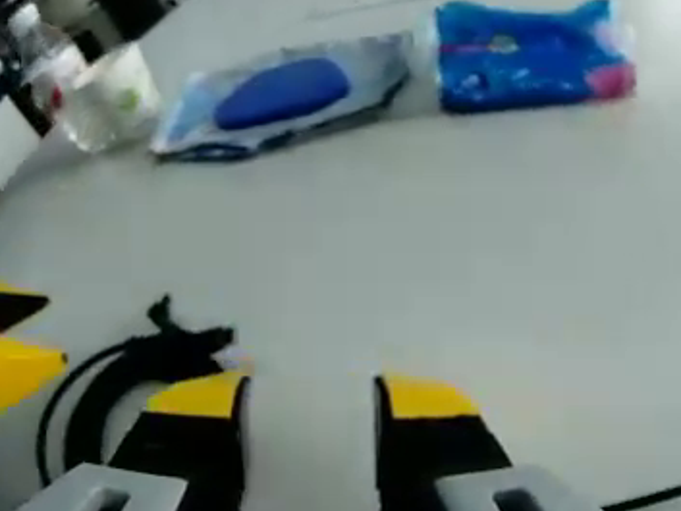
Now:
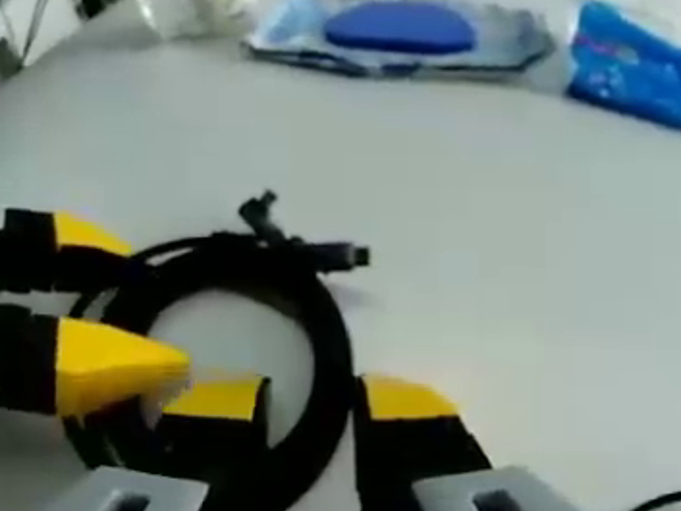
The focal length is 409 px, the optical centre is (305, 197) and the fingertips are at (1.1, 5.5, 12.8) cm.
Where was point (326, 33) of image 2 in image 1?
[217, 120]
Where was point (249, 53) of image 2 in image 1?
[157, 158]
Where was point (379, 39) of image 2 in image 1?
[262, 113]
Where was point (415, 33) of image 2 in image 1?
[294, 96]
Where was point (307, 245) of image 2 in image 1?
[196, 335]
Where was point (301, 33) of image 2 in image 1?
[196, 126]
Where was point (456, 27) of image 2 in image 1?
[332, 77]
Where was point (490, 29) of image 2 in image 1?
[363, 67]
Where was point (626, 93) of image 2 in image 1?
[502, 87]
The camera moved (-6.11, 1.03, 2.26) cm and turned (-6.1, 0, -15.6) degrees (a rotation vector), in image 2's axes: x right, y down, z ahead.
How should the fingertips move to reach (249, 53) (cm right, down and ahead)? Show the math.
Match in image 1: (157, 158)
Lens distortion: small
Without the rotation = (157, 158) rotated by (6.1, 0, 15.6) degrees = (176, 74)
Shift in x = 176 - 249 = -73 px
Pixels from centre = 176 - 305 = -129 px
Depth = (focal length · move right - pixels from centre · move ahead) / shift = (409 · (-6.11) - (-129) · 2.26) / (-73) = (-2498.99 - (-291.54)) / (-73) = -2207.45 / (-73) = 30.2 cm
Right of the camera ≈ -4.3 cm
Down from the camera ≈ -11.3 cm
Offset = (right, down, depth) - fingertips = (-4.3, -11.3, 30.2) - (1.1, 5.5, 12.8) = (-5.4, -16.8, 17.4) cm
If I closed now, would that point be between the fingertips? no
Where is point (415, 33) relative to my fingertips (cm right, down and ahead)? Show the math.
Match in image 1: (294, 96)
Lens distortion: too large to triangulate
Estimated depth ≈ 25.3 cm
Right of the camera ≈ 7.5 cm
Down from the camera ≈ -11.1 cm
Offset = (right, down, depth) - fingertips = (7.5, -11.1, 25.3) - (1.1, 5.5, 12.8) = (6.4, -16.6, 12.5) cm
If I closed now, would that point be between the fingertips? no
